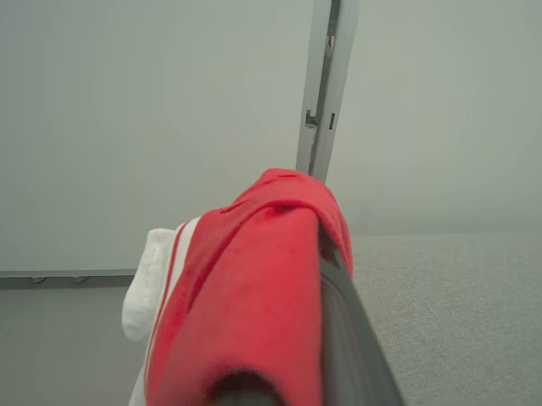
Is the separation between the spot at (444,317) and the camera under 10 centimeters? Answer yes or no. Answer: No.
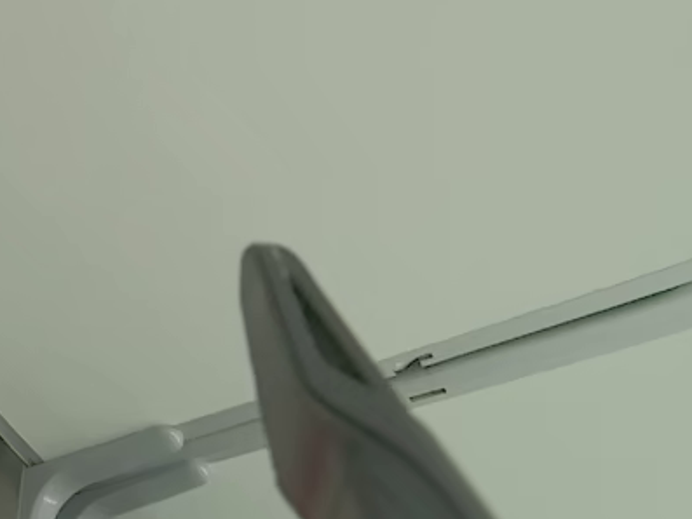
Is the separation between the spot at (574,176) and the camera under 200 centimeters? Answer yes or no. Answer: Yes.
